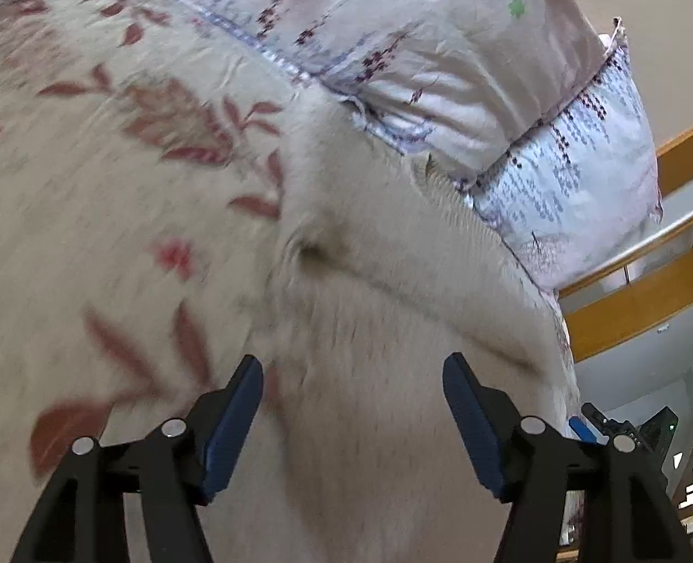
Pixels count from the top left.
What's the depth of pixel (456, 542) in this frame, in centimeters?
15 centimeters from the camera.

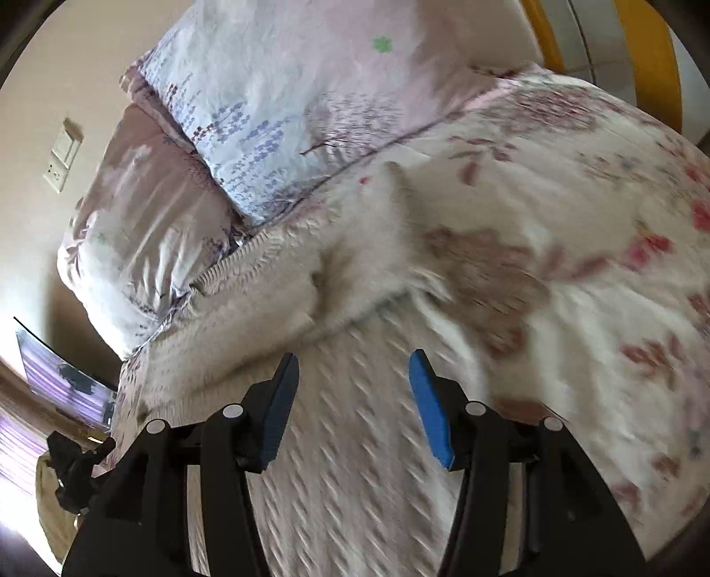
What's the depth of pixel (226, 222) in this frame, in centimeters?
38 centimeters from the camera.

